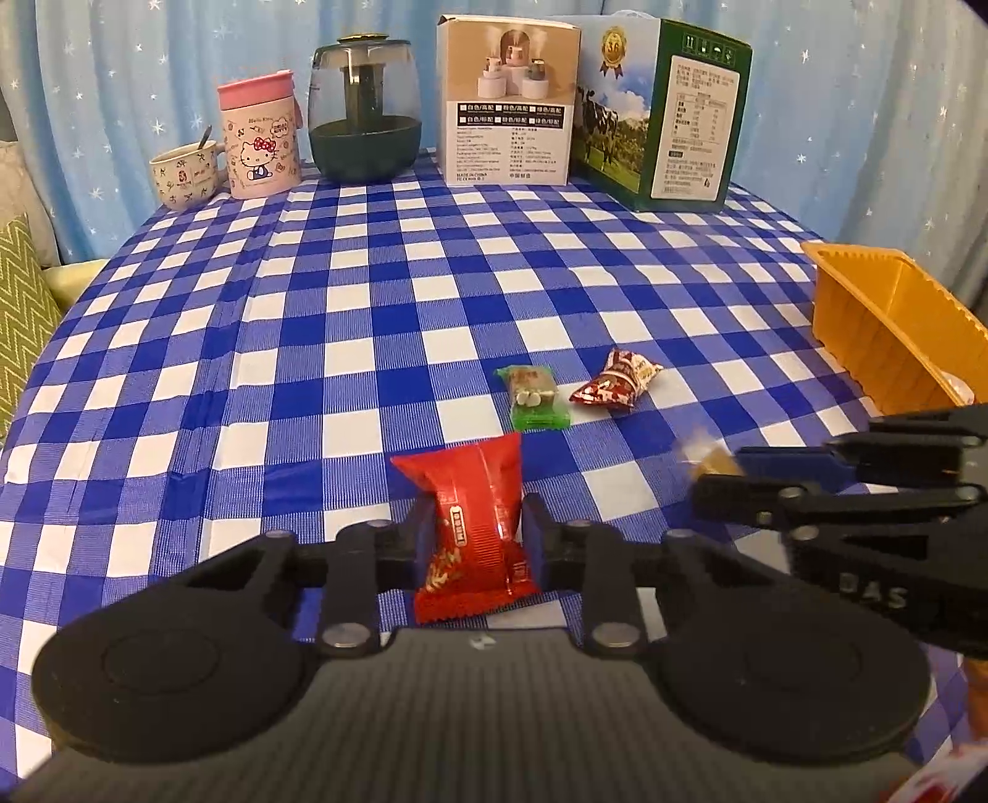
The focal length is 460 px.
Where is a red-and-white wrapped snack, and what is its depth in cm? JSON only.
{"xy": [618, 380], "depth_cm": 22.3}
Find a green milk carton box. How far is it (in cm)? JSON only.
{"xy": [667, 112], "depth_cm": 35.2}
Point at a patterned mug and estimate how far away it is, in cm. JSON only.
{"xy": [186, 173], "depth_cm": 40.1}
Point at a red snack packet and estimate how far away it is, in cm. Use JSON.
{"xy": [473, 525], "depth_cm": 14.1}
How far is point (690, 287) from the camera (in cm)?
32.1
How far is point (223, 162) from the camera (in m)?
0.446
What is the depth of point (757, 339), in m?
0.284
